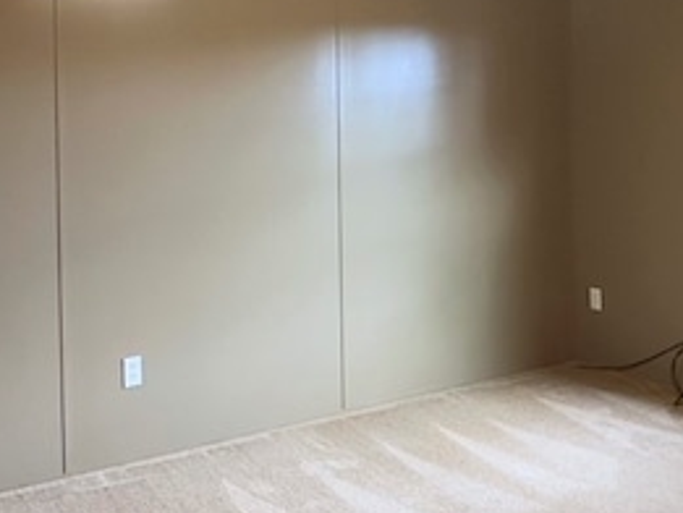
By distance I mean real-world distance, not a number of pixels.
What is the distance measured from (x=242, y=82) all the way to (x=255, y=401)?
1361mm

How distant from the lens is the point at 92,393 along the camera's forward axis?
3.59 m

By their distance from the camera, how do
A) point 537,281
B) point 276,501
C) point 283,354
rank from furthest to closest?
1. point 537,281
2. point 283,354
3. point 276,501

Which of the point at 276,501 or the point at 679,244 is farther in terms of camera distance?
the point at 679,244

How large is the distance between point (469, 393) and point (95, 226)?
198cm

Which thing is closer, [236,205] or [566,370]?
[236,205]

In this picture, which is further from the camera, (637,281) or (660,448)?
(637,281)

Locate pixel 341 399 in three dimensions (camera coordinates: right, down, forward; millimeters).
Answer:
(10, 626, 4187)

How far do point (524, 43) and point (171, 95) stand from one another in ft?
6.48

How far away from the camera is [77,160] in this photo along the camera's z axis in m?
3.43

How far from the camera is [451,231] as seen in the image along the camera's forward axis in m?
4.42

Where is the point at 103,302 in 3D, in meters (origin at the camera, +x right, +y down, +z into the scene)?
(-0.91, 0.16, 3.56)

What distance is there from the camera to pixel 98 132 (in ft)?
11.4

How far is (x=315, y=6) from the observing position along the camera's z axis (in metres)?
3.89

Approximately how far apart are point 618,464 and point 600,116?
75.2 inches

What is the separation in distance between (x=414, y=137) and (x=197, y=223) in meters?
1.16

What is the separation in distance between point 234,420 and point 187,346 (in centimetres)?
39

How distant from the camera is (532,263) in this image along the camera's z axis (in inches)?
186

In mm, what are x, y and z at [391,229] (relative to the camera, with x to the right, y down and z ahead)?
(242, -142, 4236)

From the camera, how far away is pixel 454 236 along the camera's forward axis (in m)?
4.43

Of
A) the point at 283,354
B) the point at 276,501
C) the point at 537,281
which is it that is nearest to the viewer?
the point at 276,501

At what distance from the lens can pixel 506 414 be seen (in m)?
4.12
